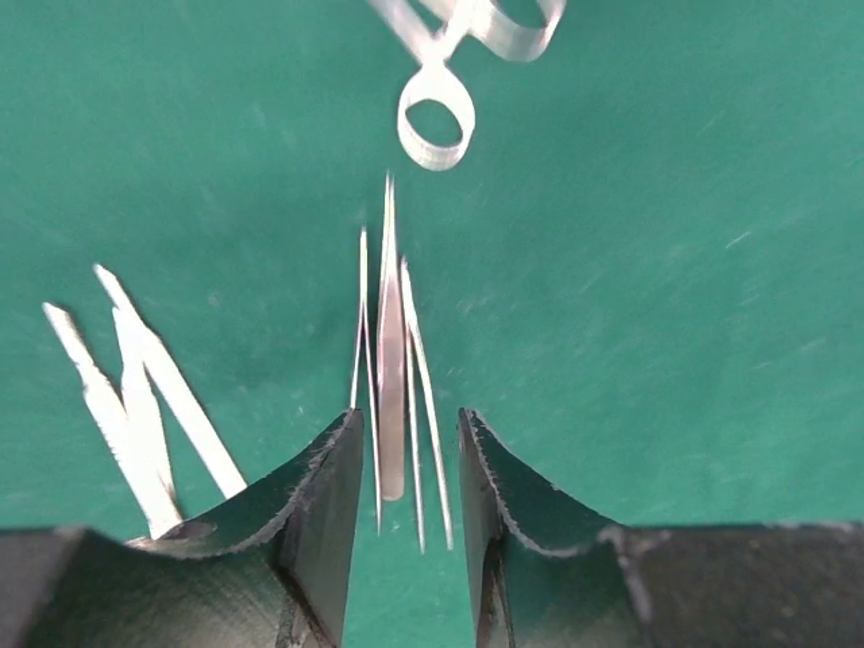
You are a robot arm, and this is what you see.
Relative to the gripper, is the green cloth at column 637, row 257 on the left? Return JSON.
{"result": false}

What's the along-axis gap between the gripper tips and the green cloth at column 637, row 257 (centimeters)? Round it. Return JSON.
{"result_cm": 8}

